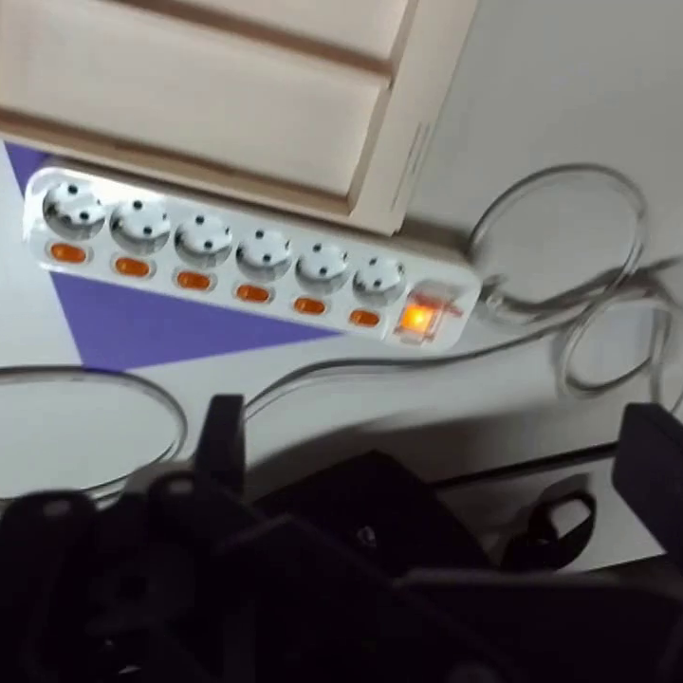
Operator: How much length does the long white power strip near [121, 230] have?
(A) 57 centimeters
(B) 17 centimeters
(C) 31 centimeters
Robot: C
